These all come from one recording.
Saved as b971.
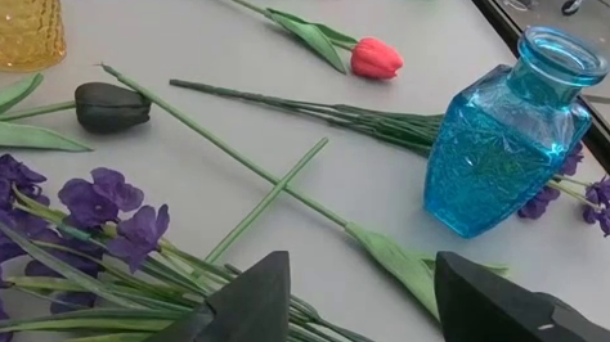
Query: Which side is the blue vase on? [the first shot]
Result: right
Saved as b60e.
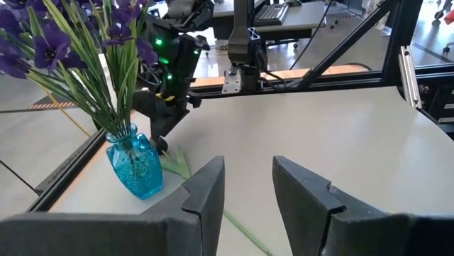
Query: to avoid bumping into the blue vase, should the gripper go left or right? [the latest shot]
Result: right
